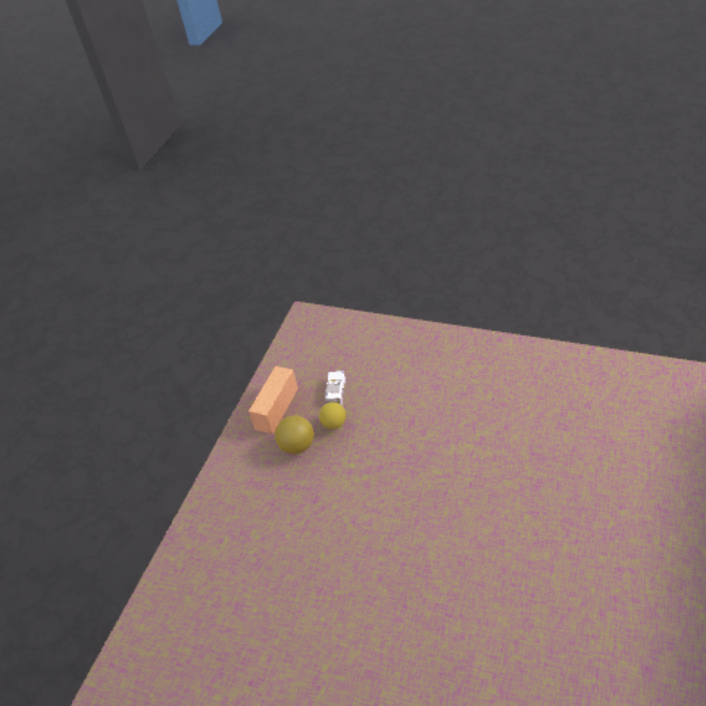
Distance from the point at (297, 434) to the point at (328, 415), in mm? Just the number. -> 60
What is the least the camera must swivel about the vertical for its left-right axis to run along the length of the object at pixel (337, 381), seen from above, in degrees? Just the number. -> 85
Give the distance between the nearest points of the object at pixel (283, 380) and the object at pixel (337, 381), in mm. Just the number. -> 51
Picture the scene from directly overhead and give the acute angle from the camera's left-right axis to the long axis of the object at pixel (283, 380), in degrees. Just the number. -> 69
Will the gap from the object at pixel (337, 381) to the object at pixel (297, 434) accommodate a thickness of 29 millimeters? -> yes
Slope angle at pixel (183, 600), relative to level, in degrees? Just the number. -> 0
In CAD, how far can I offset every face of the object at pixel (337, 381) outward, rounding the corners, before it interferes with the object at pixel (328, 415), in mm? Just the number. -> 16
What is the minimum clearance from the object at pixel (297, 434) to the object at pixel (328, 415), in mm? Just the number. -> 17
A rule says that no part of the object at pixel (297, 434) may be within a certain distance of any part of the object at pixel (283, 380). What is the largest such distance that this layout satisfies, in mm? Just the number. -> 20
